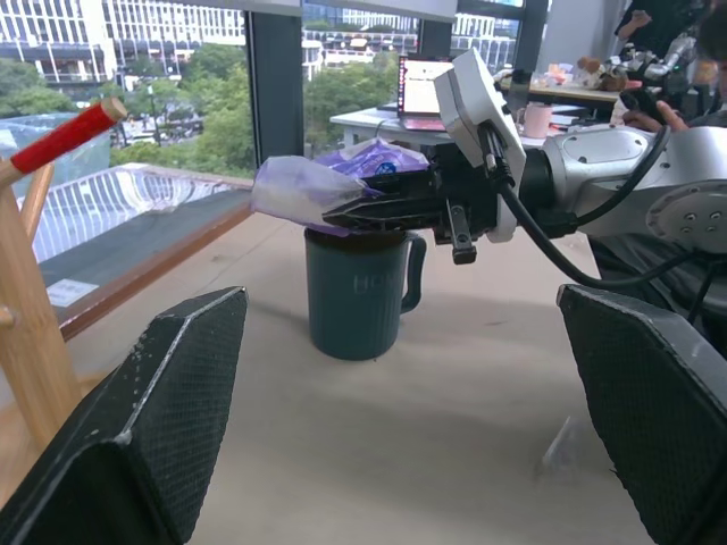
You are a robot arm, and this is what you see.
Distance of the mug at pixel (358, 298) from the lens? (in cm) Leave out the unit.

32.8

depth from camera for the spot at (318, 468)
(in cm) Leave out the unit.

25.8

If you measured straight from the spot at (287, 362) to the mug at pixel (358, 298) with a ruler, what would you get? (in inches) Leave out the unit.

3.0

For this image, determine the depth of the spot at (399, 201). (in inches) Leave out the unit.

10.7

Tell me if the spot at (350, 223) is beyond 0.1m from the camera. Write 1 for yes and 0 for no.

1

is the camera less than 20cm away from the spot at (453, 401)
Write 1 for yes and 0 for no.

0

